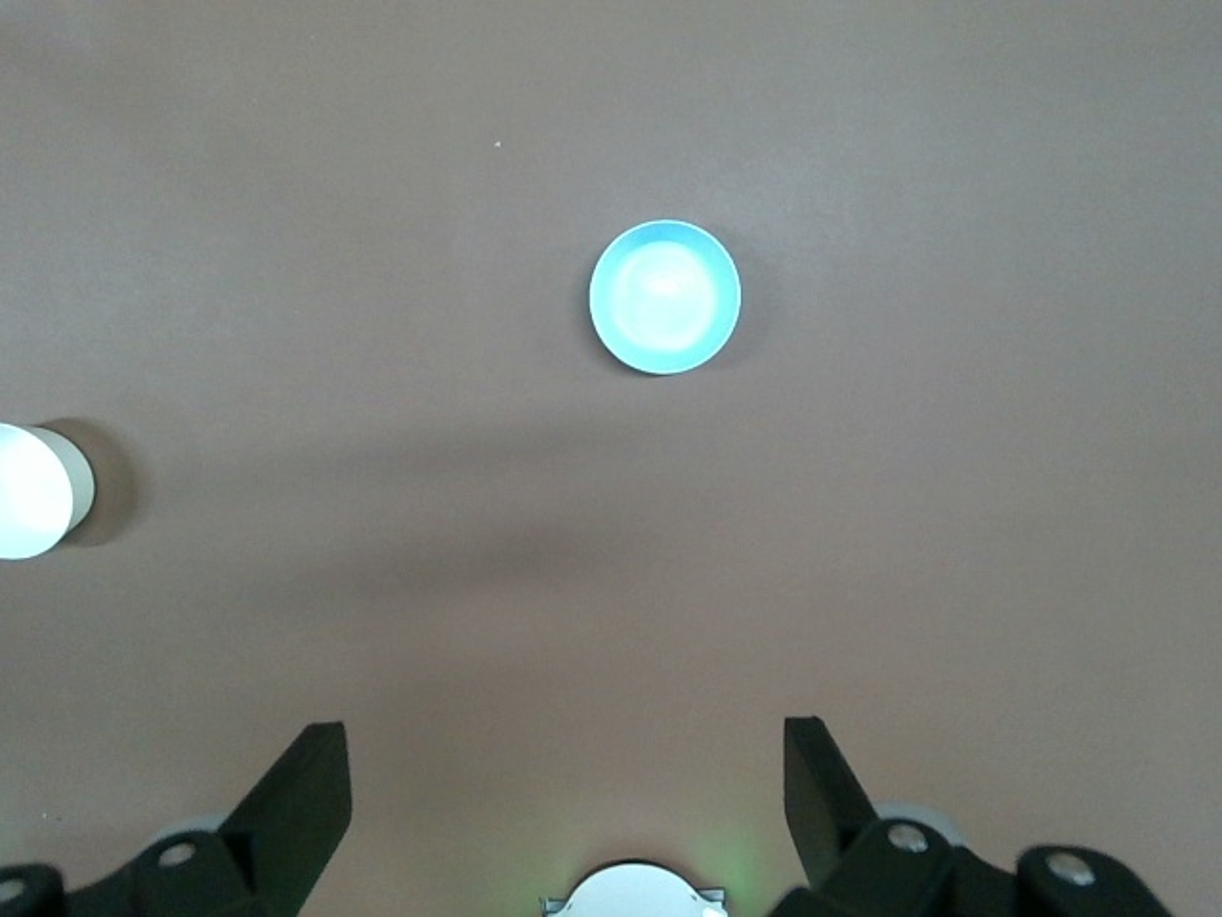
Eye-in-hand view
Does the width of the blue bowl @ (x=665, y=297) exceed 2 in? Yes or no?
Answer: Yes
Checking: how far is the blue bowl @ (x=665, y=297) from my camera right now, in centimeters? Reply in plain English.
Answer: Measured from the camera, the blue bowl @ (x=665, y=297) is 62.0 cm away.
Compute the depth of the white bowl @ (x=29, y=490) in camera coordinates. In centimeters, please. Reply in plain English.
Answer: The range from the camera to the white bowl @ (x=29, y=490) is 61.5 cm.
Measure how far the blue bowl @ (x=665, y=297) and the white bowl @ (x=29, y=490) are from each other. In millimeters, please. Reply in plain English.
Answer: Between the blue bowl @ (x=665, y=297) and the white bowl @ (x=29, y=490), the distance is 558 mm.
